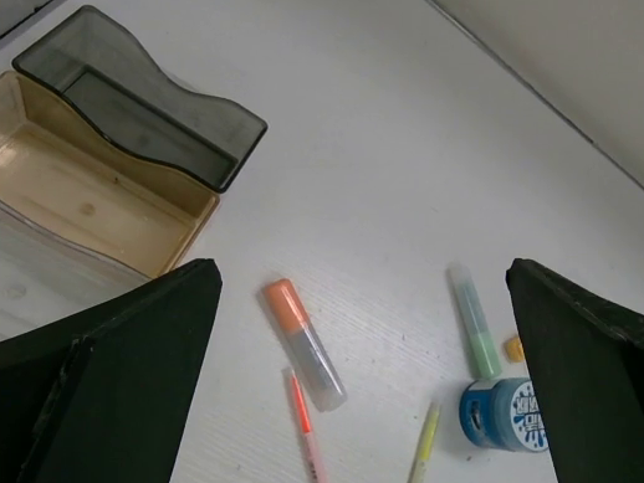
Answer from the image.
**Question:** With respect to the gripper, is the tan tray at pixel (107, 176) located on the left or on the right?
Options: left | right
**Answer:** left

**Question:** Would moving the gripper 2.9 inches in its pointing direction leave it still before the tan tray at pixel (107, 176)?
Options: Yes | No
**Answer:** Yes

